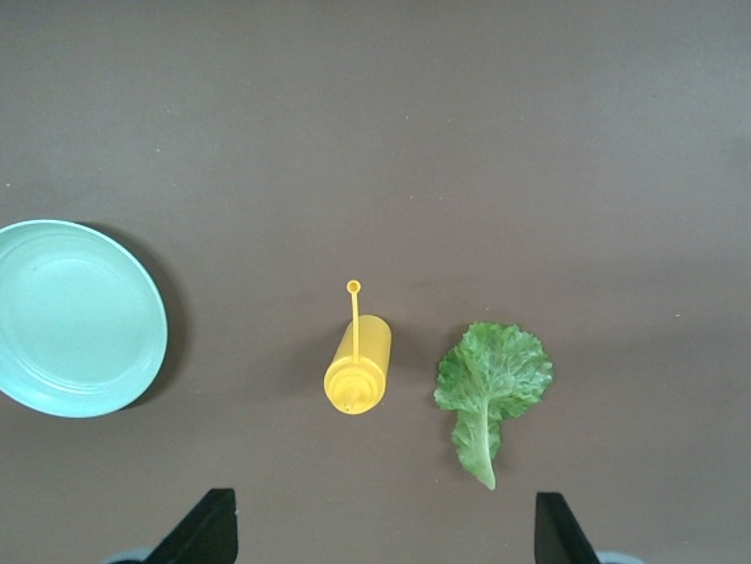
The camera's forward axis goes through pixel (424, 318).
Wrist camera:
> What is the 3D position of the yellow squeeze bottle relative to the camera, given as x, y, z in cm with axes x right, y down, z forward?
(-5.1, 4.3, 38.2)
> Position of the green lettuce leaf w.r.t. the fingertips, camera axes x right, y down, z forward, in cm.
(8.4, -0.2, 36.1)
